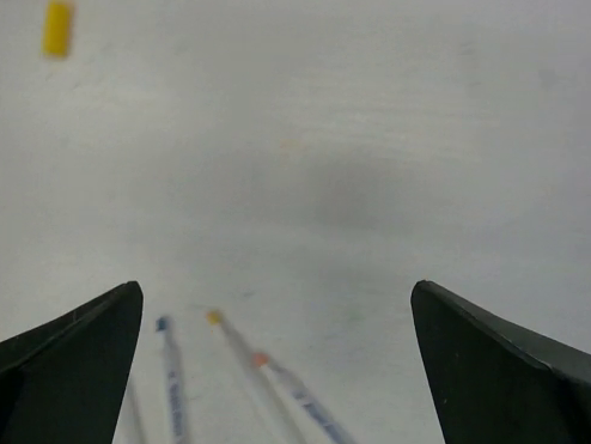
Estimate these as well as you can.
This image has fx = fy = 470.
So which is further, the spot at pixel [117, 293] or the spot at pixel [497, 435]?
spot at pixel [117, 293]
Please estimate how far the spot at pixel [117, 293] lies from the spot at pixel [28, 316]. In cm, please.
20
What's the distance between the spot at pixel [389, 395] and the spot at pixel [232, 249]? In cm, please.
12
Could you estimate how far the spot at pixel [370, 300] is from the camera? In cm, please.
26
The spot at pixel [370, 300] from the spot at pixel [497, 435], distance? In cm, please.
17
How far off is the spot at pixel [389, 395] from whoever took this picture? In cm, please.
27
